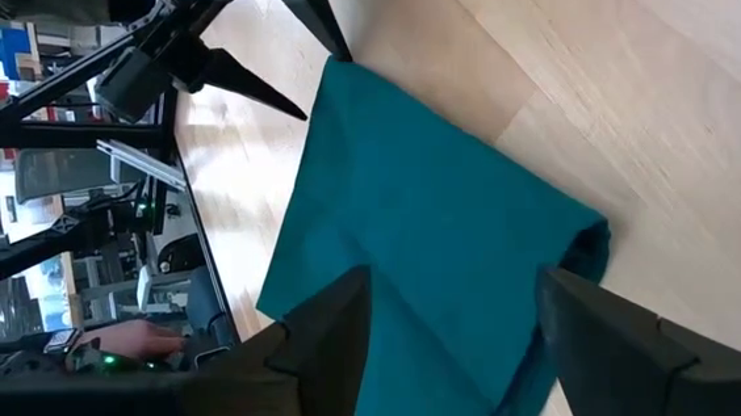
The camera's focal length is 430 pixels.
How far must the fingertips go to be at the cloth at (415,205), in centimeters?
14.0
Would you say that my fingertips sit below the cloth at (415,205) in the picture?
yes
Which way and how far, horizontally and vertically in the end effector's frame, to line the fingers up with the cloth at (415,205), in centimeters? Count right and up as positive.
(-1.2, -2.7)
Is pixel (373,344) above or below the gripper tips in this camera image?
below
